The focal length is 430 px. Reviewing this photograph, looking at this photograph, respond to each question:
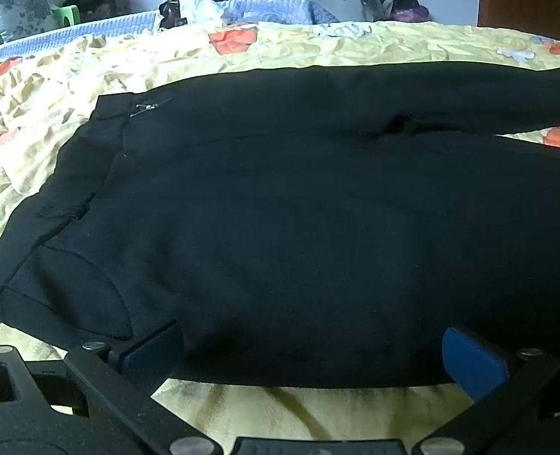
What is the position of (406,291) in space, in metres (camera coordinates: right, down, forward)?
(0.056, 0.029, 0.180)

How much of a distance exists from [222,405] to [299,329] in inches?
1.76

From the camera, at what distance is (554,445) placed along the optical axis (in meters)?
0.05

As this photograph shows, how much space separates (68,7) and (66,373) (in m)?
2.42

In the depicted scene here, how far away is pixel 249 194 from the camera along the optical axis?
0.803 feet

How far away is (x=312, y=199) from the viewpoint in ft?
0.77

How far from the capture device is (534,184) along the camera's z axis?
0.24m

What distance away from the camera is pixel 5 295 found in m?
0.19

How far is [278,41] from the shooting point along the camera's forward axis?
0.61 meters

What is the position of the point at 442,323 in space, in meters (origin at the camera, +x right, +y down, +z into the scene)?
(0.067, 0.041, 0.165)

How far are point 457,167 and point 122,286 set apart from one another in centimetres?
21.1

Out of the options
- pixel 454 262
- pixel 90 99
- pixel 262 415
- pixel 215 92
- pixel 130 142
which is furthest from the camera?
pixel 90 99

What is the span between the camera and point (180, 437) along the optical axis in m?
0.06

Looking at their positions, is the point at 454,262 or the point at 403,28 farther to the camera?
the point at 403,28

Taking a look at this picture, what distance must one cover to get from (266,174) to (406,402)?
15.9 cm

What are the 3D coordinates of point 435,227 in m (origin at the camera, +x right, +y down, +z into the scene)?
(0.081, 0.000, 0.212)

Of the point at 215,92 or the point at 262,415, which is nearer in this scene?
the point at 262,415

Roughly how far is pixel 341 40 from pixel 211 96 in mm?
304

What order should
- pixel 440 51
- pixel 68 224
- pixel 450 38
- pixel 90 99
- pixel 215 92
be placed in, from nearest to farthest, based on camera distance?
pixel 68 224
pixel 215 92
pixel 90 99
pixel 440 51
pixel 450 38

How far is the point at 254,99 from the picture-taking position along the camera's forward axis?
36.5cm

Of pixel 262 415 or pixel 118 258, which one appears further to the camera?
pixel 118 258

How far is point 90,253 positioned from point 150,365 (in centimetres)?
13.0

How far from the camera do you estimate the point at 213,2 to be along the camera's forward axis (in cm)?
90.2
